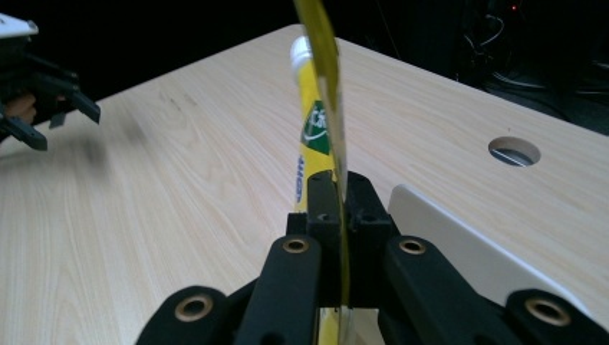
- Judge whether the point at column 72, row 178 lies more than 0.19 meters away from the camera. (yes/no)
- Yes
- How far is the point at column 524, row 125 from where the picture was taken? No need to be exact.
- Roughly 0.36 meters.
- Okay, the point at column 197, row 293 versus the point at column 345, row 247: which one's closer to the camera?
- The point at column 197, row 293 is closer.
- What's the distance to the point at column 208, row 191 from the camera position? No need to be exact.
- Estimated at 0.36 meters.
- More than 0.28 meters between the camera and the point at column 346, row 92? (yes/no)
- Yes
- Camera-to-point at column 78, row 147 range? No need to be exact.
- Around 0.47 meters.
